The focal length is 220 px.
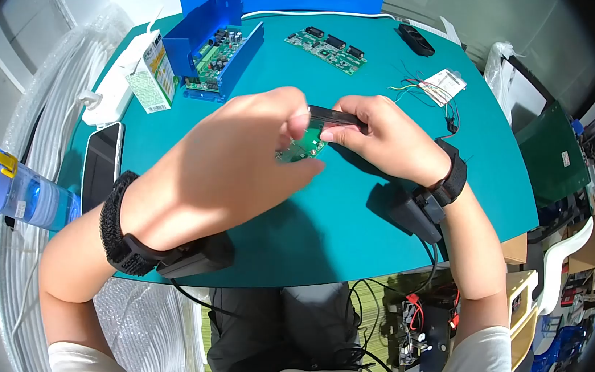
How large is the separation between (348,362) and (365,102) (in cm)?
53.4

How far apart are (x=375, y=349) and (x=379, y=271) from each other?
99.9 centimetres

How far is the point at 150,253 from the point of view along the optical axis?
100mm

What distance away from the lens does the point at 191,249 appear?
0.434 ft

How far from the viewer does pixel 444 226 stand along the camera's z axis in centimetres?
22.2

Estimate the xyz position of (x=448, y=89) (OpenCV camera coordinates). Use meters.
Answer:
(0.317, -0.204, 0.356)

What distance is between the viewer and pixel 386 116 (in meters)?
0.191

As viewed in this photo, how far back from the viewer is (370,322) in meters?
0.878

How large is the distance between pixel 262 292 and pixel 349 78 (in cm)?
45.0

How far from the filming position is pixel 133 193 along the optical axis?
0.100 meters

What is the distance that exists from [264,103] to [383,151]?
130 mm

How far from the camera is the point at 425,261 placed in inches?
9.46

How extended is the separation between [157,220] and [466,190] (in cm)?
27.6

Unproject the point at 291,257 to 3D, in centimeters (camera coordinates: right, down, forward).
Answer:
(-0.6, 7.3, 22.2)

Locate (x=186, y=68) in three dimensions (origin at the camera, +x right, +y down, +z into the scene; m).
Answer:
(-0.139, -0.153, 0.231)

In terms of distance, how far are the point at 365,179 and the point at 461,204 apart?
0.400ft

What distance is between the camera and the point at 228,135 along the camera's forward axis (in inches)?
4.37

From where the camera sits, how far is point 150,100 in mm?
247
